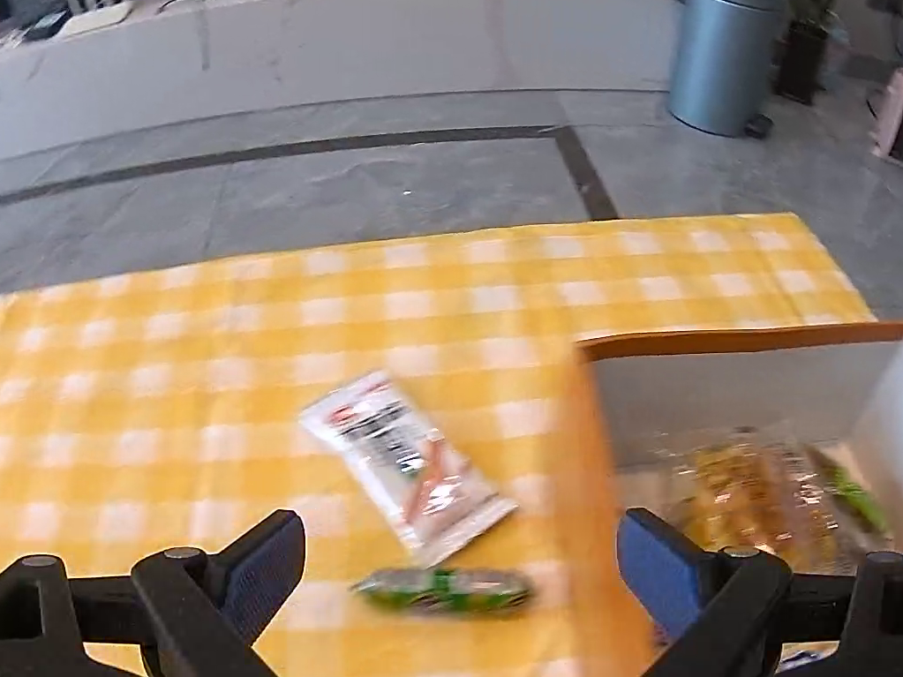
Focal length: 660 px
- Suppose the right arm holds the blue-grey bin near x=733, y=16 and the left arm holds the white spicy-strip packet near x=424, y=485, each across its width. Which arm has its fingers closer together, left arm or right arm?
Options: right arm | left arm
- left arm
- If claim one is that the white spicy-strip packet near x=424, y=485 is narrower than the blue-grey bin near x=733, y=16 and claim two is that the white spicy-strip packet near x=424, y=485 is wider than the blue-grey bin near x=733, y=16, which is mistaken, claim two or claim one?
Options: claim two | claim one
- claim two
